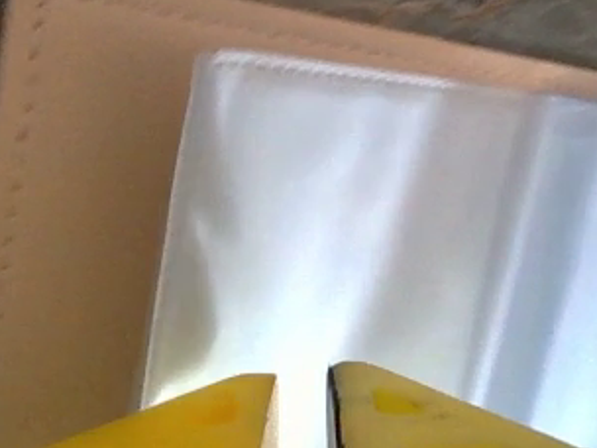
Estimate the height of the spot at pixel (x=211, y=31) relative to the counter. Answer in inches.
0 inches
